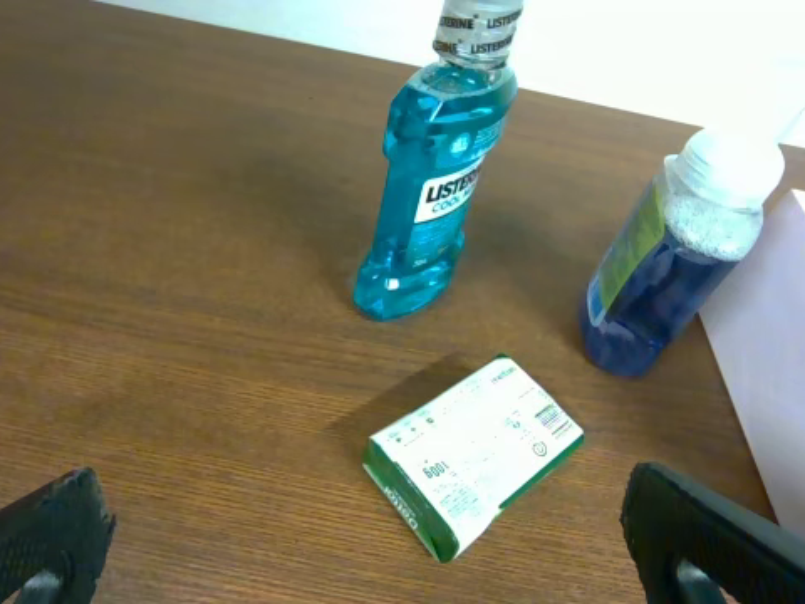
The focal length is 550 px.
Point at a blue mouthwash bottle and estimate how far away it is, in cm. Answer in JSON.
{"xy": [450, 106], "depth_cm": 22.8}
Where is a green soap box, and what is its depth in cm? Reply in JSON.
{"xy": [455, 460], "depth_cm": 22.7}
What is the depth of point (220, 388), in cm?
26.7
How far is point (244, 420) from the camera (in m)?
0.257
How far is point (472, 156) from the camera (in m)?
0.249
